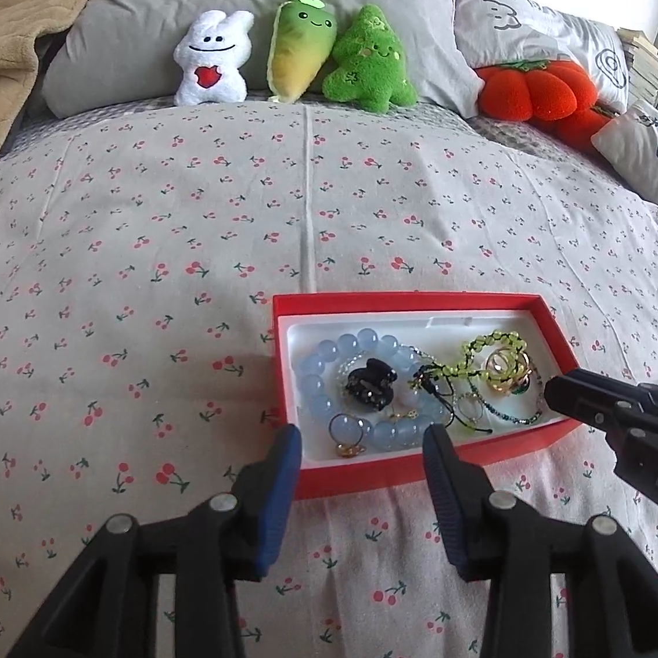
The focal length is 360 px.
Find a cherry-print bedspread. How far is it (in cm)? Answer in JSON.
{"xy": [99, 277], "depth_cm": 22.0}
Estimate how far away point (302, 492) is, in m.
0.16
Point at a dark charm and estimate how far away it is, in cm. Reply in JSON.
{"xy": [370, 384], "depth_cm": 16.9}
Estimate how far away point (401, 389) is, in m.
0.18
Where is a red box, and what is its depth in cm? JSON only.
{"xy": [351, 476], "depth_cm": 14.8}
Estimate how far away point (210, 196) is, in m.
0.29
